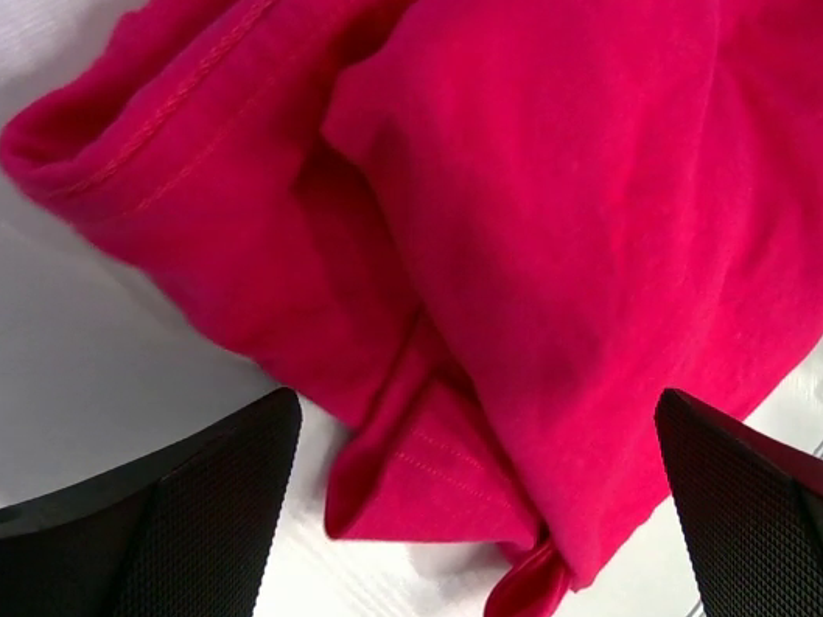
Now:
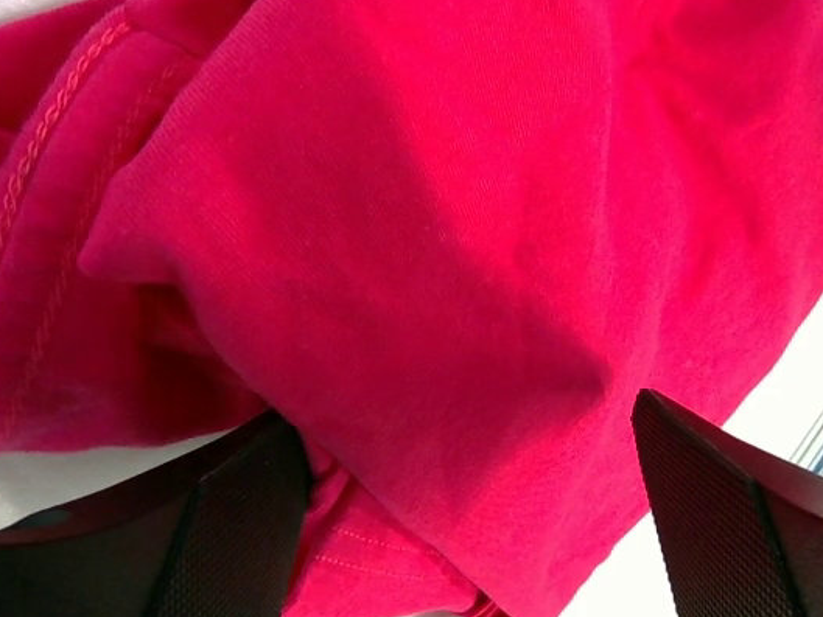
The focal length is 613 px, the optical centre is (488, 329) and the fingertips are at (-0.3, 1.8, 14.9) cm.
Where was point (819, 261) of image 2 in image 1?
out of view
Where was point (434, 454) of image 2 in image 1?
[538, 365]
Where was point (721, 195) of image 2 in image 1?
[784, 175]
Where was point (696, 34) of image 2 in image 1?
[779, 27]
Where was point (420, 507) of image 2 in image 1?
[517, 418]
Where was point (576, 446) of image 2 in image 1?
[646, 390]
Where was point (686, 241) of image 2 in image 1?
[751, 215]
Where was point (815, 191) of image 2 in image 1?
out of view
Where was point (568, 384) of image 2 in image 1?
[648, 324]
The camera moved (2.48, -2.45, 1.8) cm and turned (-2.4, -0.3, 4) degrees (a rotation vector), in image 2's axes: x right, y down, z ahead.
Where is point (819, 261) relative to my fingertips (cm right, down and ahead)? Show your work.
In image 1: out of view, so can't triangulate
Depth ≈ 19.5 cm
Right of the camera = (x - centre x) · depth / focal length = (819 - 488) · 19.5 / 613 = 10.5 cm
Down from the camera = (y - centre y) · depth / focal length = (261 - 329) · 19.5 / 613 = -2.2 cm
From the fingertips = (right, down, depth) - fingertips = (10.5, -2.2, 19.5) - (-0.3, 1.8, 14.9) = (10.8, -4.0, 4.6) cm
Between the fingers? no
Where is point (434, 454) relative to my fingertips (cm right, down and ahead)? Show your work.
In image 1: (538, 365)
Lens distortion: small
Without the rotation = (538, 365) rotated by (2.4, 0.3, -4) degrees = (543, 336)
Shift in y = 336 - 454 = -118 px
Pixels from centre = 336 - 329 = 7 px
Depth = (focal length · move down - pixels from centre · move ahead) / shift = (613 · (-2.45) - 7 · 1.8) / (-118) = (-1501.85 - 12.6) / (-118) = -1514.45 / (-118) = 12.8 cm
Right of the camera = (x - centre x) · depth / focal length = (434 - 488) · 12.8 / 613 = -1.1 cm
Down from the camera = (y - centre y) · depth / focal length = (454 - 329) · 12.8 / 613 = 2.6 cm
From the fingertips = (right, down, depth) - fingertips = (-1.1, 2.6, 12.8) - (-0.3, 1.8, 14.9) = (-0.8, 0.8, -2.1) cm
Between the fingers? maybe
